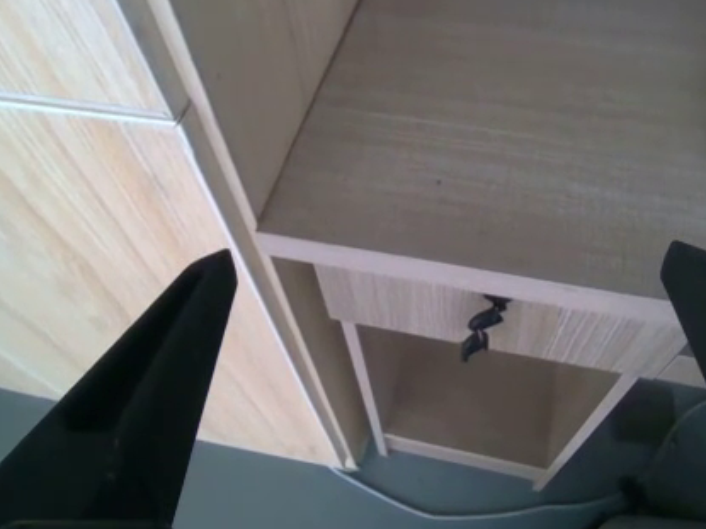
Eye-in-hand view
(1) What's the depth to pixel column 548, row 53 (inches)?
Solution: 18.7 inches.
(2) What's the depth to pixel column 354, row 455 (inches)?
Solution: 35.0 inches.
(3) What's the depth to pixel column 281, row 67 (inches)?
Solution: 15.5 inches.
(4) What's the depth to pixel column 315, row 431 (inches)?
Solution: 29.0 inches.
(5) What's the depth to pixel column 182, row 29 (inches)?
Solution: 10.7 inches.
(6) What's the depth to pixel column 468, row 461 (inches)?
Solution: 35.8 inches.
